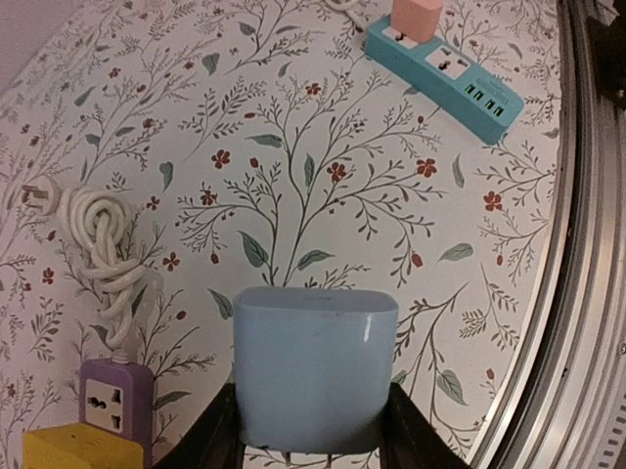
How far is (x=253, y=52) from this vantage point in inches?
11.98

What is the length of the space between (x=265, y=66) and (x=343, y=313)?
29.0 centimetres

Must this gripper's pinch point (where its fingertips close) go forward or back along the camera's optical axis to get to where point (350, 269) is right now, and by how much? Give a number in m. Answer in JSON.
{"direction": "forward", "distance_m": 0.142}

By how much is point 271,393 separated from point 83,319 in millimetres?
239

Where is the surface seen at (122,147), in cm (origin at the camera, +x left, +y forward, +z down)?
(17.8, 27.6, -7.8)

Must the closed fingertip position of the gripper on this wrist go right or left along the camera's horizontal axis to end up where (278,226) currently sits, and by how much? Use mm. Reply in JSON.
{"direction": "left", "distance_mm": 24}

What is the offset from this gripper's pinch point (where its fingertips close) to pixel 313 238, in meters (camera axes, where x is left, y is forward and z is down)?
(-0.002, 0.150, -0.046)

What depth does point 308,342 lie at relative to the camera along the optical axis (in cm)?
7.3

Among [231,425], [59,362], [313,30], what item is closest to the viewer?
[231,425]

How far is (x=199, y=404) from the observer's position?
20.8 cm

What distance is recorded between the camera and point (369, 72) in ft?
0.950

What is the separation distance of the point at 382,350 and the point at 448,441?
190 mm

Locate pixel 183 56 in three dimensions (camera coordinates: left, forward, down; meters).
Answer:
(0.137, 0.310, -0.187)

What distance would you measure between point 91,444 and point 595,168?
482mm

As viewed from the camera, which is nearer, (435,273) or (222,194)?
(435,273)

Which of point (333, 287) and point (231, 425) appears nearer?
point (231, 425)

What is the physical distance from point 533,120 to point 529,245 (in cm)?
13.5

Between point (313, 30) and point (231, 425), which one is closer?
point (231, 425)

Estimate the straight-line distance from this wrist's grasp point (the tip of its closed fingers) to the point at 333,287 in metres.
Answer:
0.139

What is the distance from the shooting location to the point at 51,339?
22.2 cm

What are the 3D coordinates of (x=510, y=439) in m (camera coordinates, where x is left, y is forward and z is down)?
(-0.157, 0.194, 0.165)

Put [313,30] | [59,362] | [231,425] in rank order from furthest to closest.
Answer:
1. [313,30]
2. [59,362]
3. [231,425]

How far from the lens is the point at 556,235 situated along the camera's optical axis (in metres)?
0.239

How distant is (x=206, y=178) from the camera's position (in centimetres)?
26.1

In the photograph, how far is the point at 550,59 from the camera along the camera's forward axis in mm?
300

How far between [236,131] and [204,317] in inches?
6.11

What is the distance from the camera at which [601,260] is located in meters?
0.223
